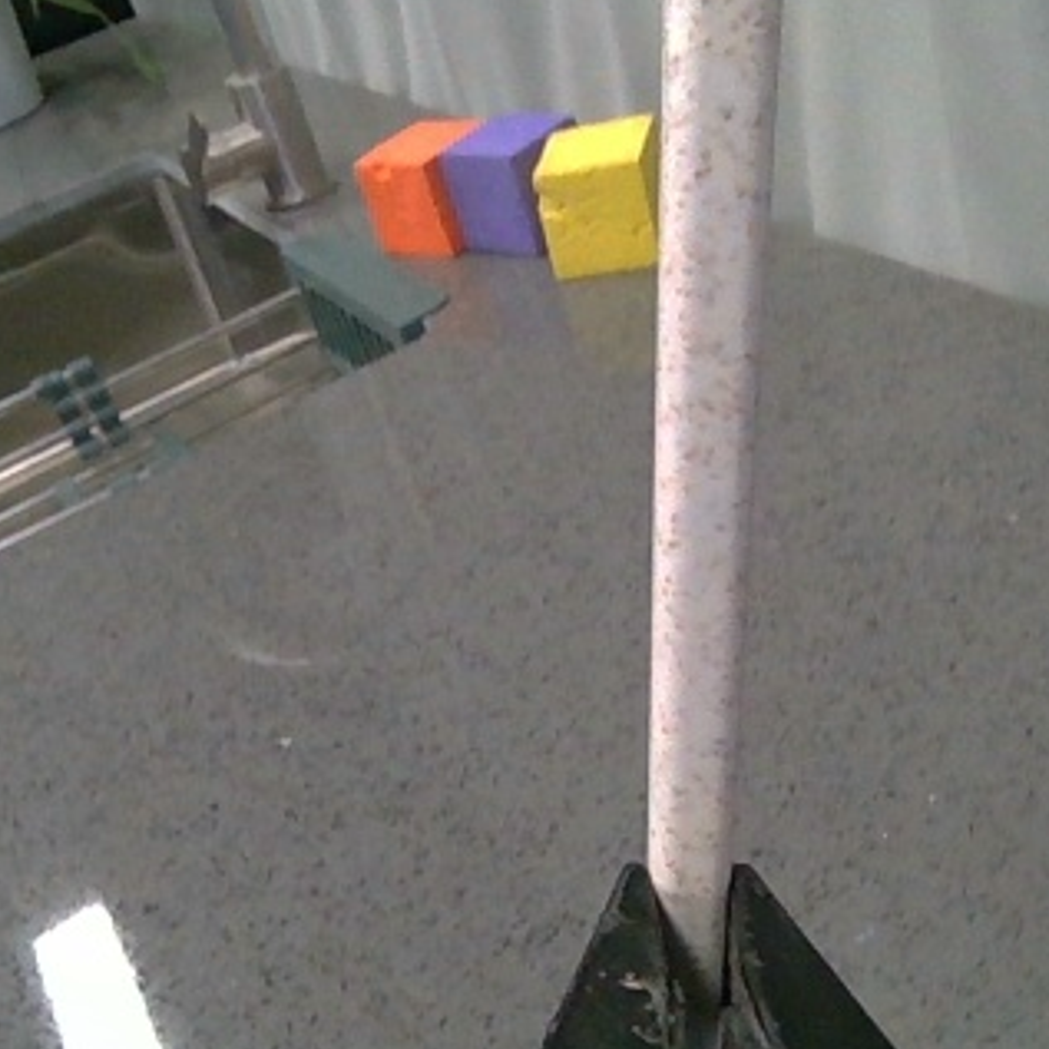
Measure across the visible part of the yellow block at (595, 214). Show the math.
True size: about 7.7 cm
Edge pixels: (595, 124), (595, 273)
Apparent size = 273 - 124 = 149 px
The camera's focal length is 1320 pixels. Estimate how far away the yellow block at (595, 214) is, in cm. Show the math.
Depth = focal length * true size / apparent size = 1320 * 7.7 / 149 = 68.2 cm
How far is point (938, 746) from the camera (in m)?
0.396
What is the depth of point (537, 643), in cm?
47.9
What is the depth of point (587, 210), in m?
0.676
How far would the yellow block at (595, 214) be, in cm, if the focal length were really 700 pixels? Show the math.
Depth = focal length * true size / apparent size = 700 * 7.7 / 149 = 36.2 cm
